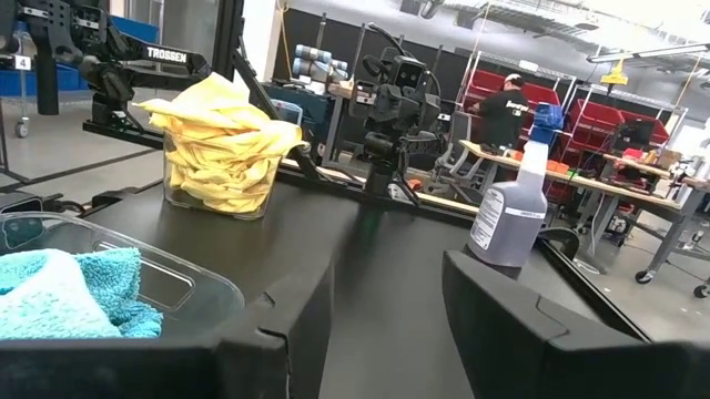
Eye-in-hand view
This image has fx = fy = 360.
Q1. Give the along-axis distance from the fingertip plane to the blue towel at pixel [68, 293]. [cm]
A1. Roughly 0.7 centimeters.

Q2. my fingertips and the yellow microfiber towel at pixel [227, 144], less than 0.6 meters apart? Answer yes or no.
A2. Yes.

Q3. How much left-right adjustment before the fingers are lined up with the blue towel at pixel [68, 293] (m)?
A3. Left: 0.110 meters.

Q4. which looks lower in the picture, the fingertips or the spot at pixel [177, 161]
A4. The fingertips.

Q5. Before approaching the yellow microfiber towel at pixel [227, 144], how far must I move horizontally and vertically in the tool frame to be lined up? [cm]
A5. Left: 19.1 centimeters; down: 4.3 centimeters.

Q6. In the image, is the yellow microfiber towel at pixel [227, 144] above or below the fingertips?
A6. Above.

